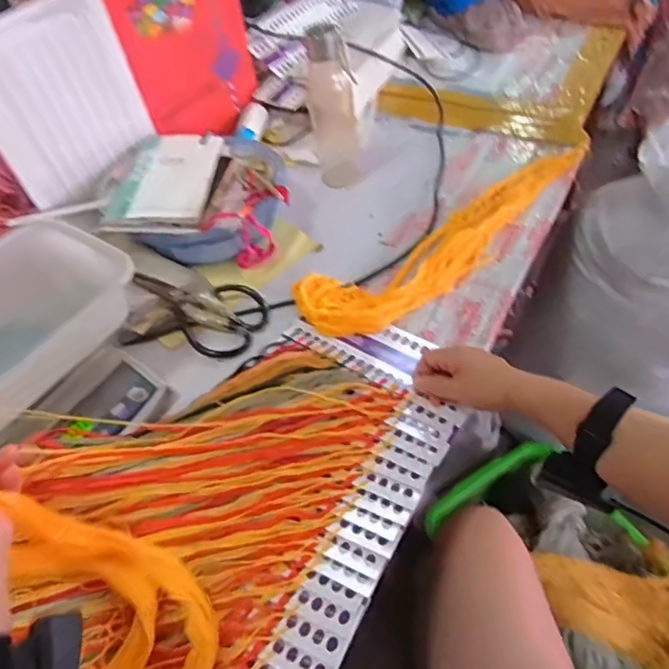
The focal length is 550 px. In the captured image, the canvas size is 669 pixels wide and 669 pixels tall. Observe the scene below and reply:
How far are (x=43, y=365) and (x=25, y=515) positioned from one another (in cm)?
19.2

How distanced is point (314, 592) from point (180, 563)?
0.414 feet

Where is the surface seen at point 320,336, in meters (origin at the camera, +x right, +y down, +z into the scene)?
(-0.017, 0.003, 0.694)

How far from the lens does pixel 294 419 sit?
1.972 ft

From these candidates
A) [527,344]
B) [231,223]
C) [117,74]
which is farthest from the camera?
[527,344]

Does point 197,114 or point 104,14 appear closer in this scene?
point 104,14

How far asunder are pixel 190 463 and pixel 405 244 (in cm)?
42.3

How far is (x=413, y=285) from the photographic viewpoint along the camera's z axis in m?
0.72

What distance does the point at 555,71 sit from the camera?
1056 millimetres

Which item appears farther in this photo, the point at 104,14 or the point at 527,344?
the point at 527,344

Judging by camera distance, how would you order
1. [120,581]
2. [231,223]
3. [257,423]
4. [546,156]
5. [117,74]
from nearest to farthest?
[120,581] < [257,423] < [231,223] < [117,74] < [546,156]

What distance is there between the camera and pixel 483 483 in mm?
1085

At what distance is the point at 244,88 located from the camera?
98.0 cm

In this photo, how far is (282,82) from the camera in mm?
1004

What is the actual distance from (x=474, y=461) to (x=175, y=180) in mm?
758

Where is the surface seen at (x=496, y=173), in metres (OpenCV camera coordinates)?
(0.253, -0.251, 0.865)

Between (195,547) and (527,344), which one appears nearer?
(195,547)

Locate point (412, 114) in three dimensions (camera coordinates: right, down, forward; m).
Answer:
(0.140, -0.396, 0.999)

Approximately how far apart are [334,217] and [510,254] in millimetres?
274

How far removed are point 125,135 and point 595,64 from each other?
83.9 cm

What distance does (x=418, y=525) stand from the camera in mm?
1042

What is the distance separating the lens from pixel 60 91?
29.13 inches

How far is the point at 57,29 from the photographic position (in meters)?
0.71
